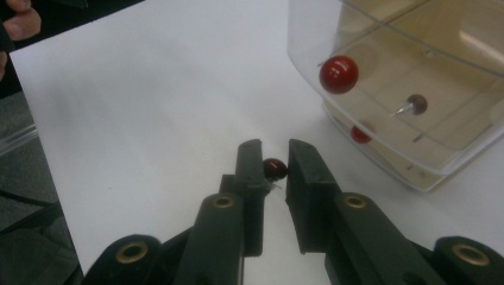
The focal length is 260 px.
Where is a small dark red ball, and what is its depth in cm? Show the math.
Location: (338, 75)
Opposite edges: (325, 88), (353, 61)
Size in pixels = sqrt((353 - 325)^2 + (88 - 61)^2) = 39 px
Actual size: about 1.6 cm
Distance from the camera = focal length * actual size / size in pixels = 260 * 1.6 / 39 = 10.7 cm
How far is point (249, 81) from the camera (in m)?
0.319
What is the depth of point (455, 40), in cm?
26.8
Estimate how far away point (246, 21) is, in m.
0.390
